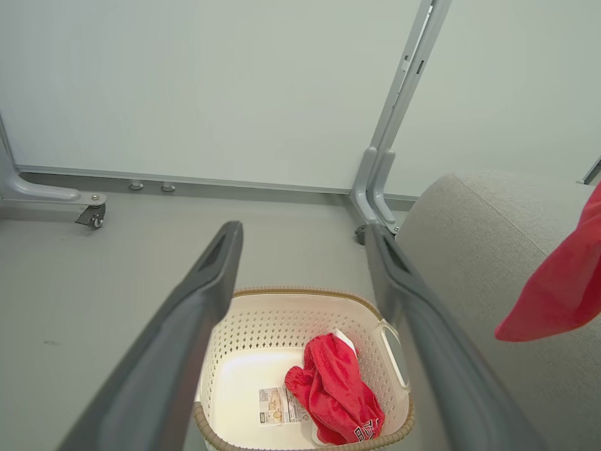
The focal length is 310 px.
Query: When you look at this picture and think about how far things are from the camera, which would you say is nearer, point column 75, row 338 or point column 89, row 243?
Result: point column 75, row 338
Query: I want to know how far point column 264, row 382 is from the camera.
Result: 21.0 inches
Query: What's the z-distance of point column 474, row 62 from the camera?
Result: 33.0 inches
Query: Identify whichever of point column 92, row 127 and point column 387, row 195 lies farther from the camera.
Result: point column 387, row 195
